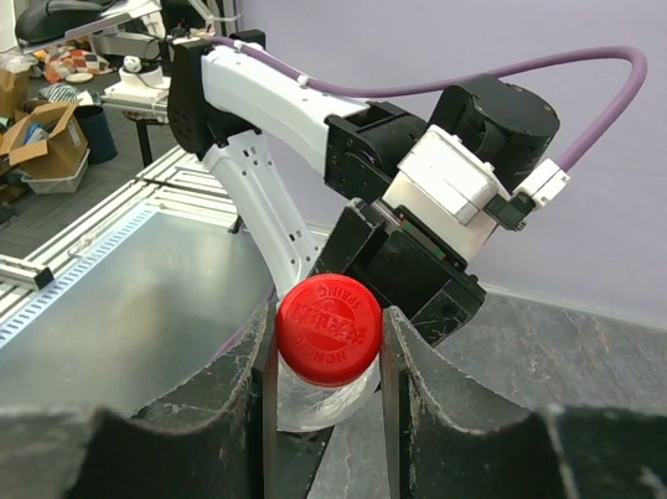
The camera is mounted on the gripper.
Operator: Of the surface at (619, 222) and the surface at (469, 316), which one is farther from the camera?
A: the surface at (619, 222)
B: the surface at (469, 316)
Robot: A
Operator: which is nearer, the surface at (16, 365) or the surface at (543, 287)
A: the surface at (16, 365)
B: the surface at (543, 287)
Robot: A
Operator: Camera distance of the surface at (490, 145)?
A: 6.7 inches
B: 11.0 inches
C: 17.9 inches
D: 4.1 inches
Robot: B
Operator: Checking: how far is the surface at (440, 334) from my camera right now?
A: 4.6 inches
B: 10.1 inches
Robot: B
